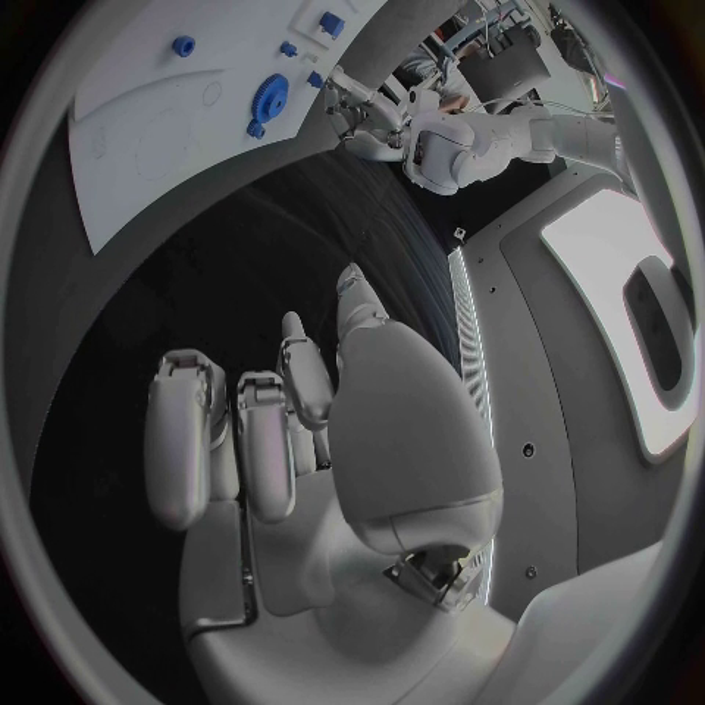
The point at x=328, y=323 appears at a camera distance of 653 millimeters.
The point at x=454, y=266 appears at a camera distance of 2541 millimeters.
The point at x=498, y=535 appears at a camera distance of 792 millimeters.
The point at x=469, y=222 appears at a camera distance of 2406 millimeters.
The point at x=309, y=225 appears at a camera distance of 702 millimeters.
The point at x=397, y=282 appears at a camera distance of 1112 millimeters.
